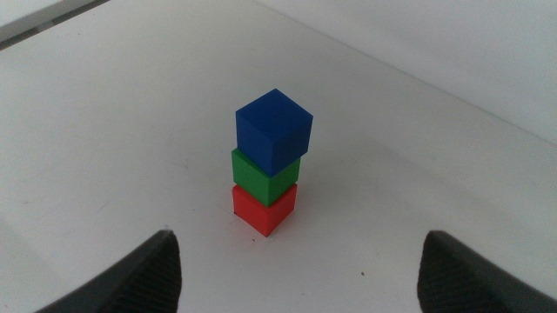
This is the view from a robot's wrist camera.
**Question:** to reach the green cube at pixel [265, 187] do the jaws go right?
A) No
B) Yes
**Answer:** A

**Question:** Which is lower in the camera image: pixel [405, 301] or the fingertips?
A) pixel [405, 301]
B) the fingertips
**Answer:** A

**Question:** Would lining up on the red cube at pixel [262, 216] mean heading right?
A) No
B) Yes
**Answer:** A

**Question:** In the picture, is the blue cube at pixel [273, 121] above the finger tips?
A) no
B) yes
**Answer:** B

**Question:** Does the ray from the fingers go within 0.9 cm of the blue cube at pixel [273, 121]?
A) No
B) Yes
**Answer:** A

